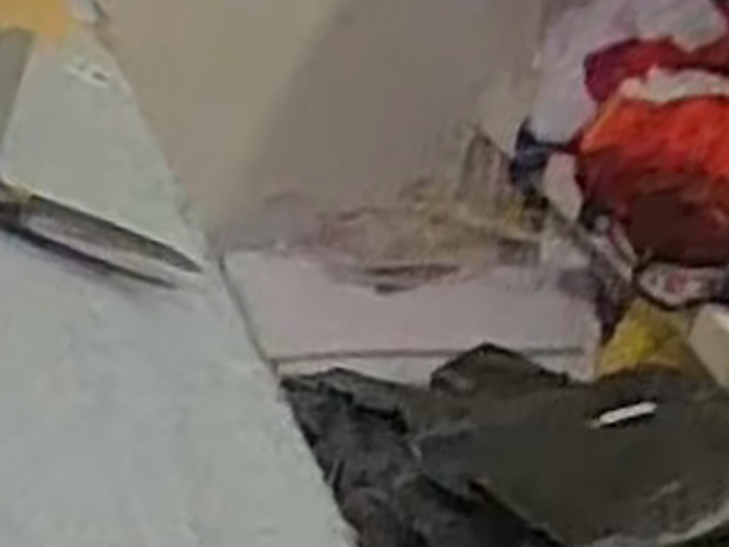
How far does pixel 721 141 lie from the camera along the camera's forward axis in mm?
1566

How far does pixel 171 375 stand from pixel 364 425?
1.988 ft

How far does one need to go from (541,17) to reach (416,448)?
928mm

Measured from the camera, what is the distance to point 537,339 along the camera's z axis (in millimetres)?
2078

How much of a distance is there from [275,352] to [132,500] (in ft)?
4.519

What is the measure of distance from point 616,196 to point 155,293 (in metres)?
0.967

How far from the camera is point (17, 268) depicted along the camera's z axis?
79.6cm

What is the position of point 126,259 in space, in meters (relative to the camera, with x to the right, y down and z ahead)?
(-0.113, -0.006, 0.810)

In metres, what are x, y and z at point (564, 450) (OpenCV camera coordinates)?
(0.134, 0.119, 1.159)

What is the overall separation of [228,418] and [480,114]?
1.481m

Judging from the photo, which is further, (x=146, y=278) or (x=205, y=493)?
(x=146, y=278)

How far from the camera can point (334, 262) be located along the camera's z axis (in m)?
2.183

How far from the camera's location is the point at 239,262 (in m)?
2.125

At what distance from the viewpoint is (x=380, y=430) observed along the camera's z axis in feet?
4.202

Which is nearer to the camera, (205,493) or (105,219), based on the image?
(205,493)

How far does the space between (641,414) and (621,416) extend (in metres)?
0.016

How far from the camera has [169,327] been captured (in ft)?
2.488

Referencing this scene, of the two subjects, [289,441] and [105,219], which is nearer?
[289,441]

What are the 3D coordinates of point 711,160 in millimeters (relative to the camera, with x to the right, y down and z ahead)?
(316, -103, 1566)

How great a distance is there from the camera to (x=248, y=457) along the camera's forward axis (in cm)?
65.2

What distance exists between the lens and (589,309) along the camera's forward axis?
6.755ft
